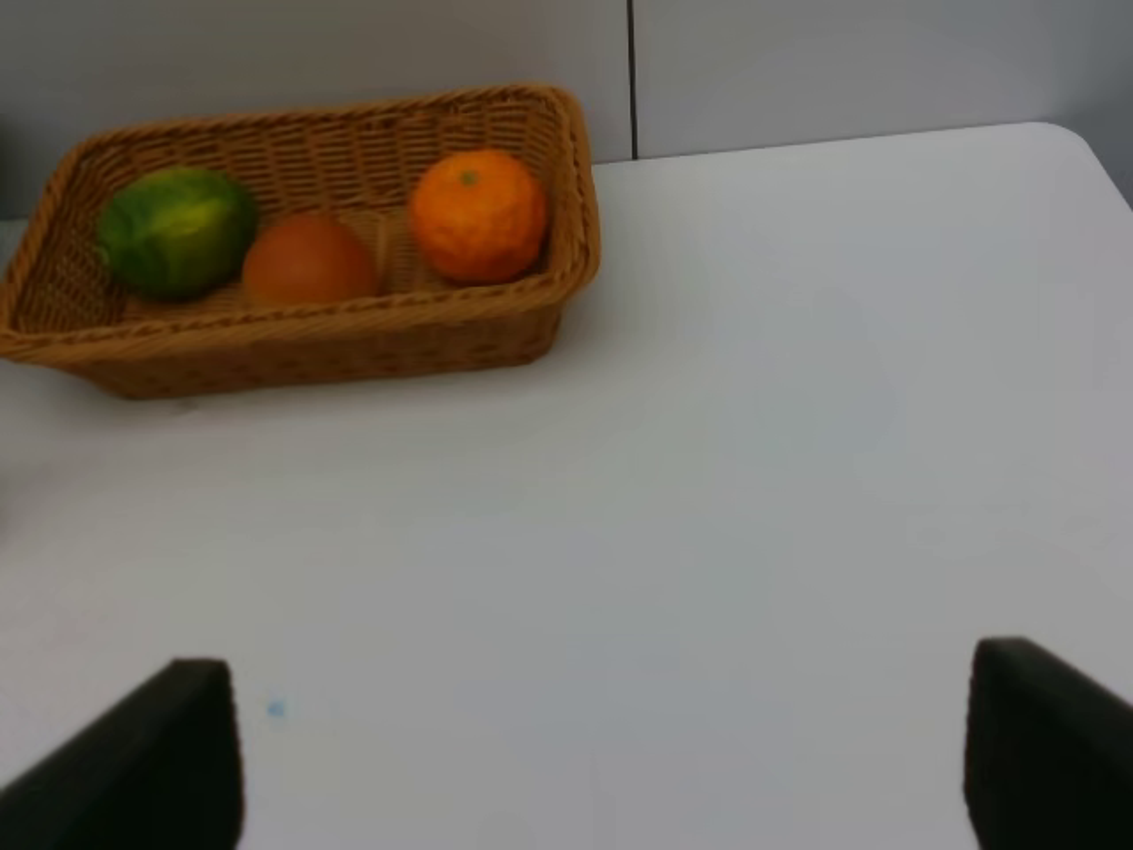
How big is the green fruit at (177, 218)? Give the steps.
True span ≈ 7.2 cm
Opposite edges: (177, 167), (177, 300)
Span in the image = 300 − 167 = 133 px
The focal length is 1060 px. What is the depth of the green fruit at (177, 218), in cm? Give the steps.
Distance = focal length × true span ÷ span in the image = 1060 × 7.2 ÷ 133 = 57.4 cm
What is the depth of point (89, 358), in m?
0.505
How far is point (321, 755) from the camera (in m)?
0.421
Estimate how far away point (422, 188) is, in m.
0.590
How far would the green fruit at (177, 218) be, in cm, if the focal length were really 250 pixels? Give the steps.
Distance = focal length × true span ÷ span in the image = 250 × 7.2 ÷ 133 = 13.5 cm
